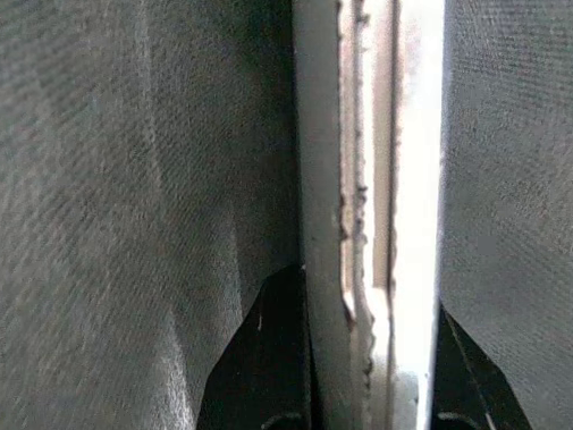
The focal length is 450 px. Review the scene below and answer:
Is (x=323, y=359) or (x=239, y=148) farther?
(x=239, y=148)

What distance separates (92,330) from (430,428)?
0.055m

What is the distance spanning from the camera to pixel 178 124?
0.091m

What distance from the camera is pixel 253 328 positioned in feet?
0.229

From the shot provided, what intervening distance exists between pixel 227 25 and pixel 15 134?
0.043 meters

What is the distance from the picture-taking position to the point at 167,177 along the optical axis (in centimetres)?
9.0

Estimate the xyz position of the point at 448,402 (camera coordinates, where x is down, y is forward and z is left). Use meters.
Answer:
(0.026, 0.060, -0.022)

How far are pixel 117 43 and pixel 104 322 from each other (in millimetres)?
46

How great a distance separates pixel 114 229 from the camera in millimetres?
74

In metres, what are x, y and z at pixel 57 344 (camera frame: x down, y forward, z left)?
(0.020, 0.070, 0.036)

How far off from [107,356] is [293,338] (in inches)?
1.35

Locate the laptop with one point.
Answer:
(323,192)

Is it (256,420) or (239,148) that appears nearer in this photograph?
(256,420)

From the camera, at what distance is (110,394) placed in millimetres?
79

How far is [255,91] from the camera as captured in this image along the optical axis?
97 millimetres

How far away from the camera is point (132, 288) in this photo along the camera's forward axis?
0.261ft

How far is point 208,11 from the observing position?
0.278 feet
